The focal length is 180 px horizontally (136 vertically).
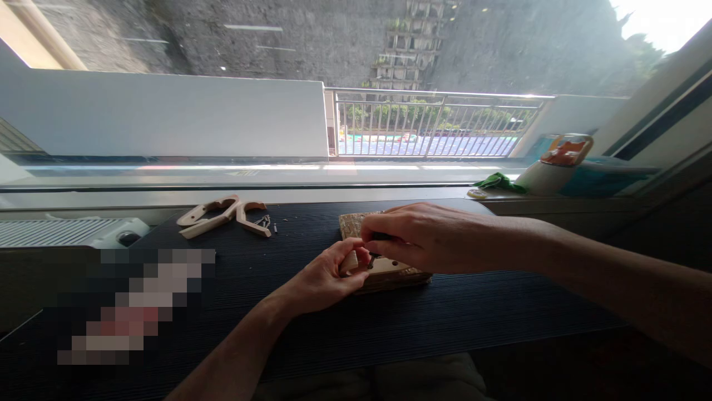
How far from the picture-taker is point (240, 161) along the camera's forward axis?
0.52 metres

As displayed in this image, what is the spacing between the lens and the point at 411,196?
0.56 metres

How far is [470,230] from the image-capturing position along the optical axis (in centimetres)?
11.9

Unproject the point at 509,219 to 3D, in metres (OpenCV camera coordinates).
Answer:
(0.109, 0.016, 0.130)

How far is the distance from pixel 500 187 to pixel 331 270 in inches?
27.41

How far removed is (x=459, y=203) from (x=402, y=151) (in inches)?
110.04

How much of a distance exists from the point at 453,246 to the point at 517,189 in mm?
681

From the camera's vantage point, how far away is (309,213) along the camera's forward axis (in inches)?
17.51

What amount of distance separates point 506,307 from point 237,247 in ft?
1.47

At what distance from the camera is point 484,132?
9.891ft

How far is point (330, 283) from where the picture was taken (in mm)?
194

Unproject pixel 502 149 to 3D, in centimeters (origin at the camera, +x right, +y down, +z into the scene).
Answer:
(264.0, -130.5, 328.3)

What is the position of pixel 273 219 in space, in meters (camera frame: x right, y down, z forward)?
(-0.199, 0.052, 0.412)

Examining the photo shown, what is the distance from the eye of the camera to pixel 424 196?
22.00 inches

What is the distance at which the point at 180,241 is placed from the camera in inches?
12.70

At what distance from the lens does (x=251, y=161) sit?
526 millimetres

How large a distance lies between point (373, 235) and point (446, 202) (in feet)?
1.37
